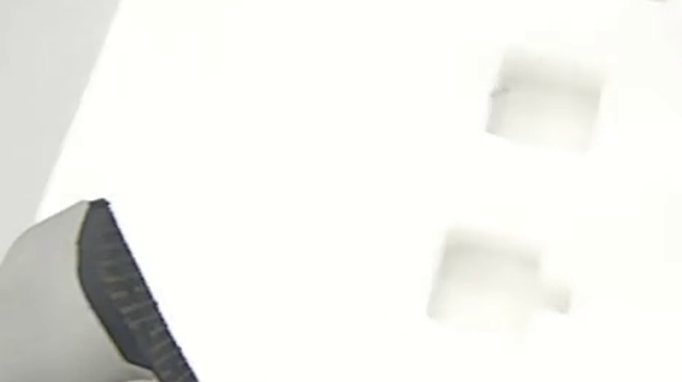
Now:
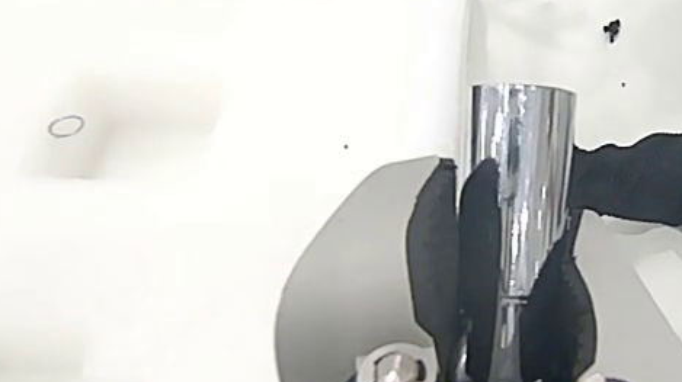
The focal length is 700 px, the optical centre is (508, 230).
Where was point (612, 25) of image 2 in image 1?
out of view
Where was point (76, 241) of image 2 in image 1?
[523, 184]
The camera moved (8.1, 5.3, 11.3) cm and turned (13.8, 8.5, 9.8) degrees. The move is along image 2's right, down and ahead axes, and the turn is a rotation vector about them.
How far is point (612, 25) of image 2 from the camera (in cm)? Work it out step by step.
In image 1: out of view, so can't triangulate
Estimated depth ≈ 31.3 cm
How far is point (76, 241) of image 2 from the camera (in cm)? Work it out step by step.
In image 1: (523, 184)
Lens distortion: too large to triangulate
Estimated depth ≈ 18.4 cm
